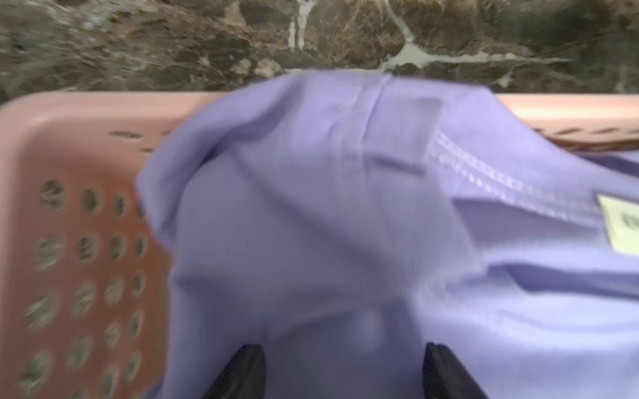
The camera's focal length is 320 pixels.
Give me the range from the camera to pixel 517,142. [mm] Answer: Approximately 93 mm
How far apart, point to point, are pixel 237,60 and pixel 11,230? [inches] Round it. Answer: Approximately 5 in
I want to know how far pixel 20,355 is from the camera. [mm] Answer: Approximately 90 mm
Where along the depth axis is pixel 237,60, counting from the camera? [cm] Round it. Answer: Approximately 18 cm
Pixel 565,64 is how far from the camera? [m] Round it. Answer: Approximately 0.18 m
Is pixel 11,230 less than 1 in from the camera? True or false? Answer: False
